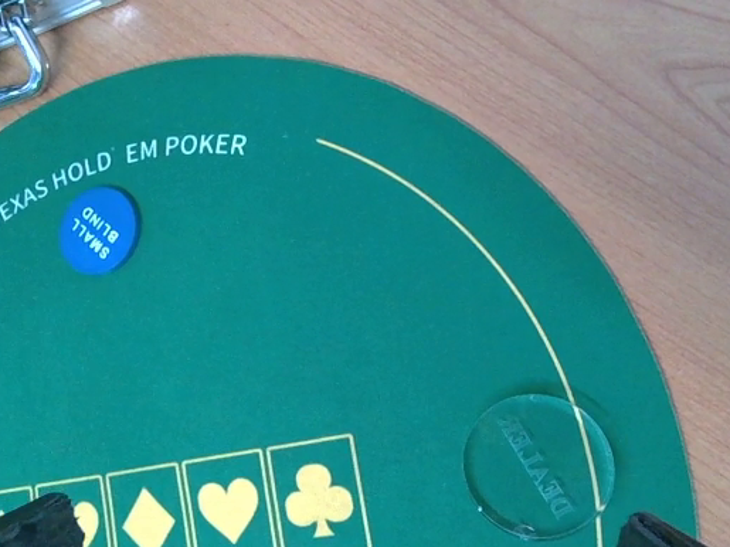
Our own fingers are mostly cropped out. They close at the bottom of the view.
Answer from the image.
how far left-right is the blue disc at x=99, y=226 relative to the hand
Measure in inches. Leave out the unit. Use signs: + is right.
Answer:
-5.3
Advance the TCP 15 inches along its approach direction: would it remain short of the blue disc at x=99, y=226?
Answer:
No.
